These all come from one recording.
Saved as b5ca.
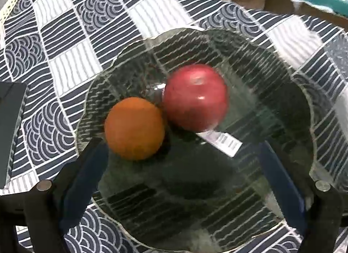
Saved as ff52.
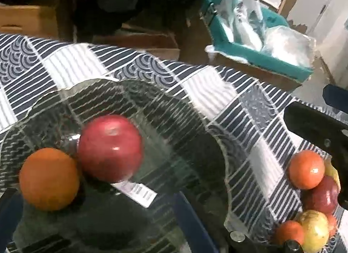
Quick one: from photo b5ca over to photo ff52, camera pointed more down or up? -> Up.
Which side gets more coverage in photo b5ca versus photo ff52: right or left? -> Left.
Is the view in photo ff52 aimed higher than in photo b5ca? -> Yes.
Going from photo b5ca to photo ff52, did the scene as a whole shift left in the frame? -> Yes.
